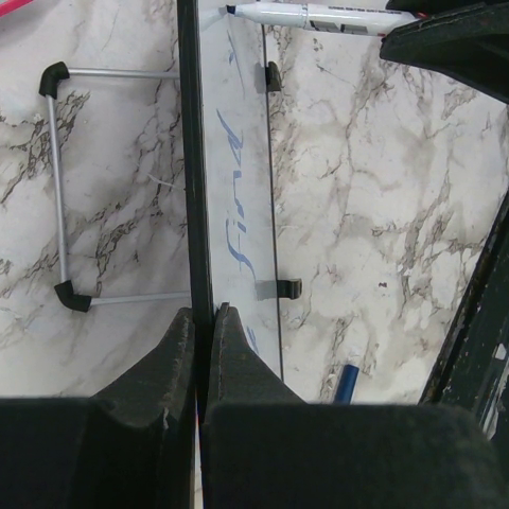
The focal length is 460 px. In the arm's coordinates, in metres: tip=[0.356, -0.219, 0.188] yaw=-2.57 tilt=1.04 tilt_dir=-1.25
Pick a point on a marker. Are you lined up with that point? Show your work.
Marker: at (340, 20)
Where the gripper would land if lowered vertically: (116, 315)
Offset right in the picture ≈ 0.057 m
Offset up in the picture ≈ 0.120 m
Picture right, in the arm's axes = (cos(yaw), sin(yaw)) = (cos(-2.57), sin(-2.57)) = (-0.841, -0.541)
Picture up, in the arm's axes = (-sin(yaw), cos(yaw)) = (0.541, -0.841)
Move = offset right × picture right + offset up × picture up = 0.057 × (-0.841, -0.541) + 0.120 × (0.541, -0.841) = (0.017, -0.132) m
Goal = tip + move = (0.356, -0.219) + (0.017, -0.132) = (0.373, -0.351) m
Distance to move = √(0.017² + (-0.132)²) = 0.133 m
Lined up (within 0.02 m)? 0.133 ≥ 0.02, so no
